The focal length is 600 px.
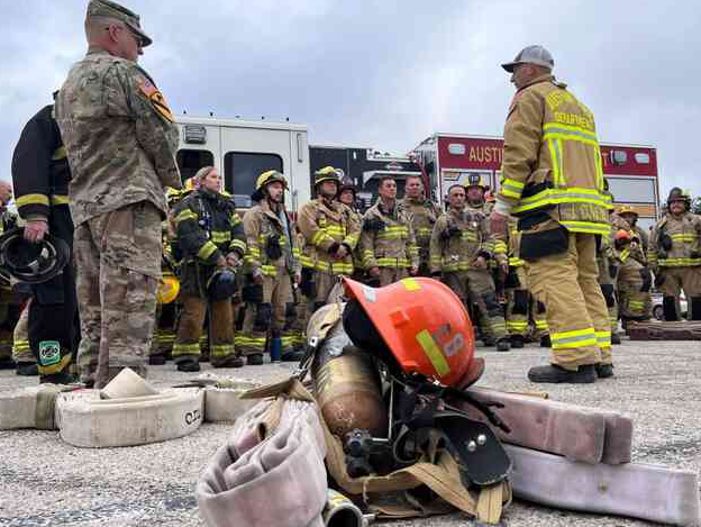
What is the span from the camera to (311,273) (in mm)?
6858

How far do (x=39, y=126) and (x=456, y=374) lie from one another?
307 cm

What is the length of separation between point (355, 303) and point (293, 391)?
423 millimetres

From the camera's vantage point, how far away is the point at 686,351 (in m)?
5.83

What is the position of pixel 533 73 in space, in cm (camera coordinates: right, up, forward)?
(121, 125, 398)

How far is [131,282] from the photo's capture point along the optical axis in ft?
9.71

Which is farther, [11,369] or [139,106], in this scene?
[11,369]

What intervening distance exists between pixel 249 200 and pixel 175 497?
6.57m

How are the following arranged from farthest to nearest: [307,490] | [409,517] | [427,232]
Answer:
[427,232] > [409,517] > [307,490]

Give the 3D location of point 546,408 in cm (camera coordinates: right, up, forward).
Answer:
(49, -36, 151)

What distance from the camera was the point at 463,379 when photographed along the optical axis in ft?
5.95

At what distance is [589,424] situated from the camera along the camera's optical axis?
1.39 m

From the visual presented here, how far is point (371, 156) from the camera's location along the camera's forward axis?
10038 millimetres

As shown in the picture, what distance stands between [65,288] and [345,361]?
8.51 ft

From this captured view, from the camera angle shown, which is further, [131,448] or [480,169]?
[480,169]

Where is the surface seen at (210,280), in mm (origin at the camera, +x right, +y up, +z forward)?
(-1185, -143, 5121)

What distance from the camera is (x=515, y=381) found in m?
3.80

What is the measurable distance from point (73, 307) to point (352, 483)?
3.00 meters

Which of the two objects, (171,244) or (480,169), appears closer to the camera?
(171,244)

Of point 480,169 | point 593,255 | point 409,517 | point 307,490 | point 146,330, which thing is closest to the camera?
point 307,490

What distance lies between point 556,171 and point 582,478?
102 inches

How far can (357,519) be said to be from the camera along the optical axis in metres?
1.19

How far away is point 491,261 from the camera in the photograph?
7196mm
